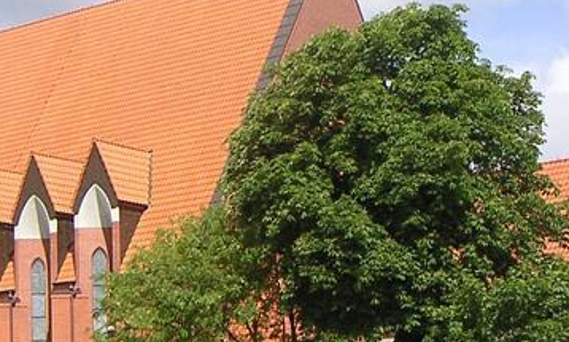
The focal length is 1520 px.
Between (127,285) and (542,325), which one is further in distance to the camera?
(127,285)

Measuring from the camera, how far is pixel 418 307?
123ft

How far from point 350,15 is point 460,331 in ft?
72.2

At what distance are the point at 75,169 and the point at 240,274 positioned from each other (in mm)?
14558

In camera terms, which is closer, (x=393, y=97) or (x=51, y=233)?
(x=393, y=97)

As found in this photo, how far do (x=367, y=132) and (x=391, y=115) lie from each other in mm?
743

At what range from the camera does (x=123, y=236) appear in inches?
2005

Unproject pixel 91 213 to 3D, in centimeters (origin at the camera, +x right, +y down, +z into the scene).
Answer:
(-653, 145, 5151)

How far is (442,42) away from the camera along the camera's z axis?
131 ft

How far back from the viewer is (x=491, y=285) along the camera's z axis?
124ft

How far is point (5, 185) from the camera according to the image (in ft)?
180

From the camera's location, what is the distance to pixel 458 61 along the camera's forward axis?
131ft

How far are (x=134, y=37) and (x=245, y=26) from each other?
573cm

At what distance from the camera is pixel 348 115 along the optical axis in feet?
127

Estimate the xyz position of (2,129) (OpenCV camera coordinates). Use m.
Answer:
(-10.95, -1.60, 59.36)

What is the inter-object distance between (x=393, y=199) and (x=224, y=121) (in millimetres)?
15828

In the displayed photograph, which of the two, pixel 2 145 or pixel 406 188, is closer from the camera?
pixel 406 188

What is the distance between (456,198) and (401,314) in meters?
3.22

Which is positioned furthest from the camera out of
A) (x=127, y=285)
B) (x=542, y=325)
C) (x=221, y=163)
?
(x=221, y=163)

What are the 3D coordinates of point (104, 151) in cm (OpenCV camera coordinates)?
(-614, -65, 5195)

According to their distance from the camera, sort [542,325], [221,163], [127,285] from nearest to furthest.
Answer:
[542,325], [127,285], [221,163]

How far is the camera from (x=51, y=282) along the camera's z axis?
5174 centimetres

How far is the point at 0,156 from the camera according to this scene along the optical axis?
58145 mm
